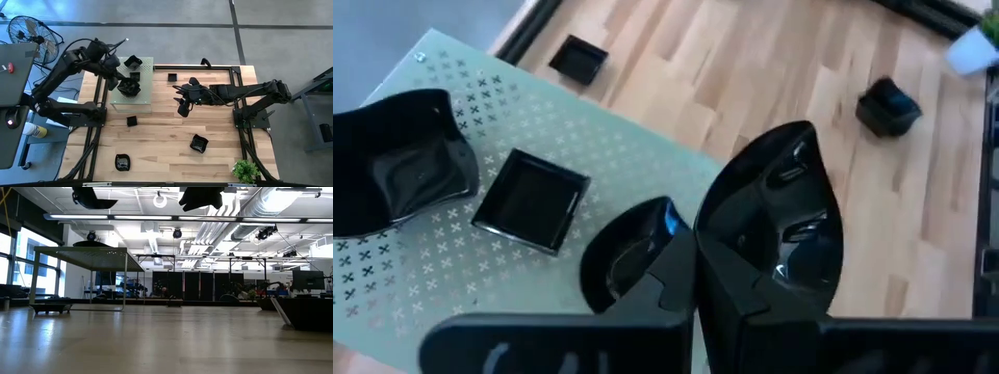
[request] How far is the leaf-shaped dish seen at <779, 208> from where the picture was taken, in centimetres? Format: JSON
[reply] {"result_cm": 12.3}
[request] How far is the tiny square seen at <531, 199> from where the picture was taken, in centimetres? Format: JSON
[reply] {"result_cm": 24.6}
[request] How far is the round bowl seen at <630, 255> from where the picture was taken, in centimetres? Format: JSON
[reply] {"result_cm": 24.0}
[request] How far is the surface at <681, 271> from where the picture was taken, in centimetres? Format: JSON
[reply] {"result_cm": 7.5}
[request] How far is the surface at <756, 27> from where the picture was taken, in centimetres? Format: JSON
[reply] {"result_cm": 55.8}
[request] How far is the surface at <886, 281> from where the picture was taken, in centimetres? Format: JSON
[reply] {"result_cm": 46.2}
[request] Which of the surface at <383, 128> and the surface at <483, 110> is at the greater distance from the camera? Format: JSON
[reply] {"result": "surface at <483, 110>"}
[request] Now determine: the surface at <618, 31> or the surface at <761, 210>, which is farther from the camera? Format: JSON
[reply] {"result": "surface at <618, 31>"}
